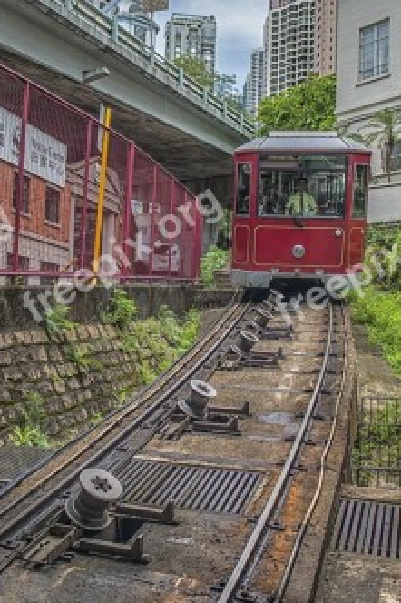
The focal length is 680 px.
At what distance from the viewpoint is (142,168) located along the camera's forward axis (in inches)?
478

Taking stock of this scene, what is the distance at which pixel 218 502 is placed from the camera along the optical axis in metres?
4.70

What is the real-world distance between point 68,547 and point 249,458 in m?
2.10

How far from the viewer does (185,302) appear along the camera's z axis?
48.3 feet

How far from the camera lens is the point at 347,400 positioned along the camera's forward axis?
719 centimetres

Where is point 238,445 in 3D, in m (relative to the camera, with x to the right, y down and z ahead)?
(0.33, 1.27, 5.97)

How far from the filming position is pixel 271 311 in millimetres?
13338

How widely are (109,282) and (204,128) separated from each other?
18.4 m

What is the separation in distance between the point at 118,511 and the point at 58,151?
519 cm

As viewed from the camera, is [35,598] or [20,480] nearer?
[35,598]

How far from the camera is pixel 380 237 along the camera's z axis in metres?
22.3

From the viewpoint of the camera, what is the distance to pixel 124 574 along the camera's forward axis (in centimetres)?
360

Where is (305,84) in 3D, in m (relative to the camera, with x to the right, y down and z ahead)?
(5.01, -10.37, 33.25)

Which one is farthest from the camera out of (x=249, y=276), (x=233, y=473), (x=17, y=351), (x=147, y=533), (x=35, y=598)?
(x=249, y=276)

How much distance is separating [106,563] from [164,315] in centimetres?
891

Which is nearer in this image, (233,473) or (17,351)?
(233,473)

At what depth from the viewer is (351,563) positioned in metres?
3.90

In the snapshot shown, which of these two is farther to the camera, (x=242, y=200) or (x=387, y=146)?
(x=387, y=146)

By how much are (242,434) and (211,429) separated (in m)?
0.32

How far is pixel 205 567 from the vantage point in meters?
3.69

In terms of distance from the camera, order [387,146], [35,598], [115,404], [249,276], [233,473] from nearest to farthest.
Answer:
[35,598]
[233,473]
[115,404]
[249,276]
[387,146]

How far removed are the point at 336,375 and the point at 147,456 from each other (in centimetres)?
368

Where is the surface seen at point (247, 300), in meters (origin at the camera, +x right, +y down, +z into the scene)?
(0.99, -0.01, 14.54)
